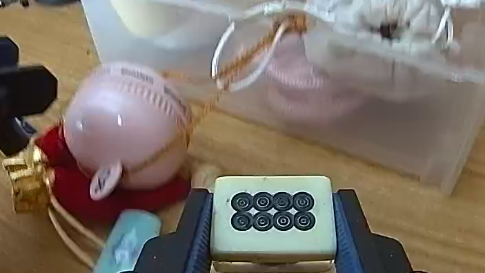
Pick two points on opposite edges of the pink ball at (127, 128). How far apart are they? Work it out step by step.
Real size ≈ 4.6 cm
Edges: (116, 164), (146, 67)
Apparent size = √((146 - 116)² + (164 - 67)²) = 102 px
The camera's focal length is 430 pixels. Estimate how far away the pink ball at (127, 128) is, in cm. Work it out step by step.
Depth = focal length · real size / apparent size = 430 · 4.6 / 102 = 19.4 cm
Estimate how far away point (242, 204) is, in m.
0.116
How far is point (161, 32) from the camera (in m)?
0.241
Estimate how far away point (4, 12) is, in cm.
38.4
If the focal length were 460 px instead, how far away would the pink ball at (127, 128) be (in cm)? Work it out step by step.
Depth = focal length · real size / apparent size = 460 · 4.6 / 102 = 20.7 cm
